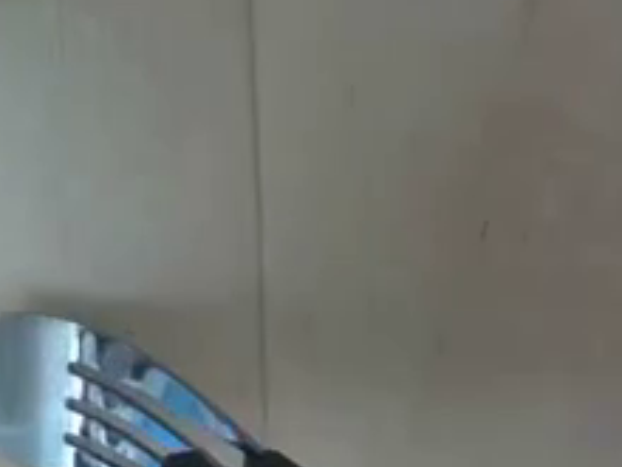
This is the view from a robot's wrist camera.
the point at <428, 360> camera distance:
11.4 cm.
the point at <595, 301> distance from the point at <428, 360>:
2.0 cm.
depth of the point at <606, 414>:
10.9 cm.
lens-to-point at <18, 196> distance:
12.5 cm.
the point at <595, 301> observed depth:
10.6 cm.
